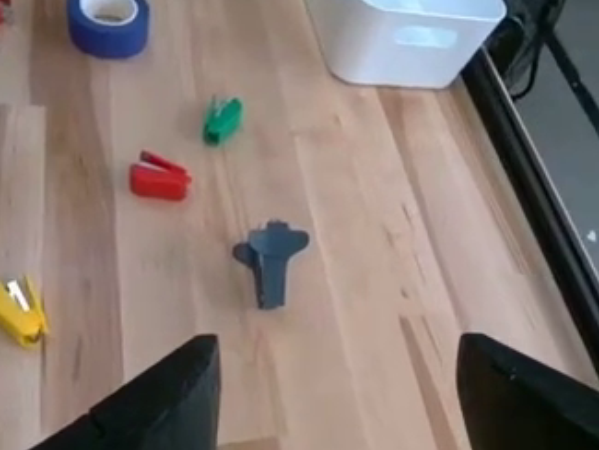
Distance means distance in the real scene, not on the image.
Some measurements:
(1) Tell me how far it is between point (37, 343) and point (281, 168). Round it.
Solution: 21cm
(2) Along the viewing direction, how far away is point (498, 260)? Round it.
Solution: 45cm
(3) How far from the camera would you say point (74, 85) is? Round it.
Solution: 44cm
(4) From this vantage point, how far off is point (205, 203)? Round it.
Solution: 41cm
(5) What's the depth to point (281, 168)? Round it.
Solution: 44cm
